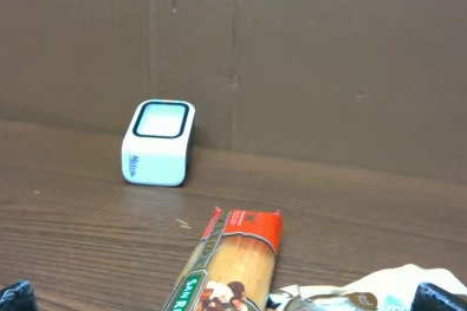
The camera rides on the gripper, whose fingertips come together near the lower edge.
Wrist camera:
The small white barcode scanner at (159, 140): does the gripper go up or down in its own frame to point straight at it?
down
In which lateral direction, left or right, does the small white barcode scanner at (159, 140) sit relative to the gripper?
left
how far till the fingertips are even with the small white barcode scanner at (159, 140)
approx. 42.1 centimetres
